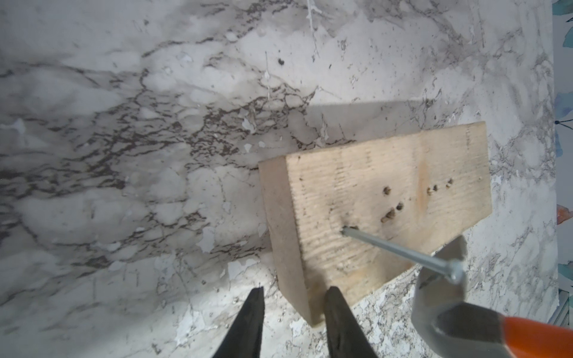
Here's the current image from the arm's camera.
> Is the wooden block within a radius of 5.9 cm around the gripper fingertips? (Y/N)
N
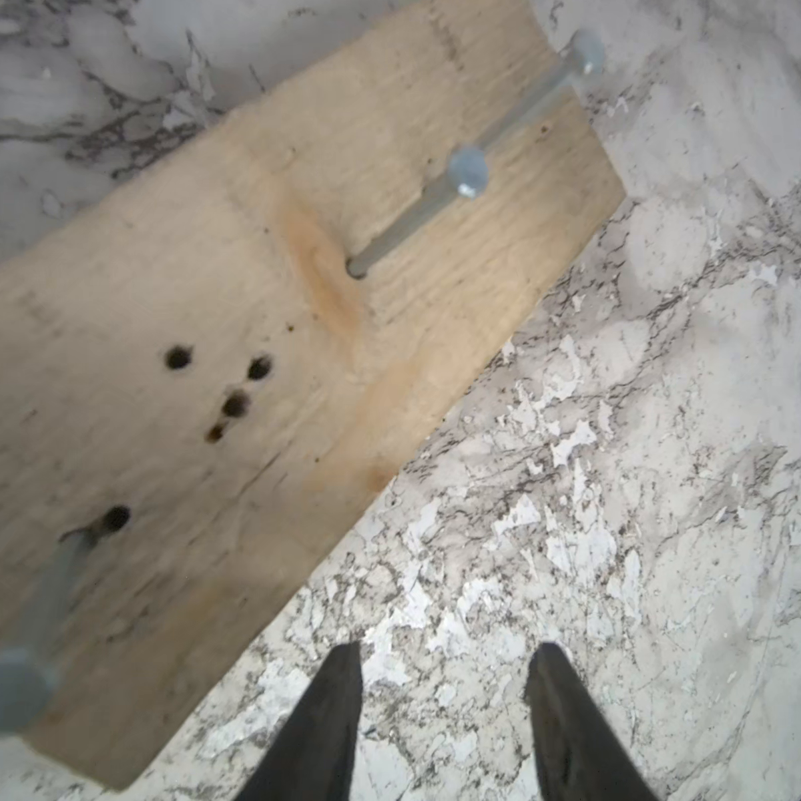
> Is the wooden board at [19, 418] within a radius of 5.3 cm around the gripper fingertips? (Y/N)
N
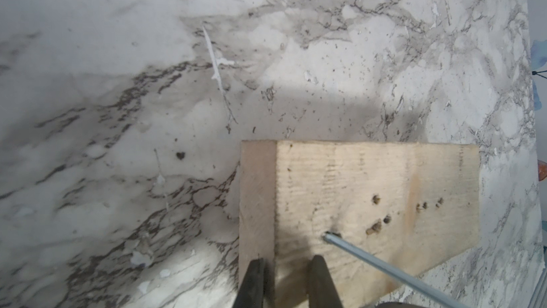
> Is the wooden board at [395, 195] within a radius of 10 cm around the gripper fingertips? (Y/N)
Y
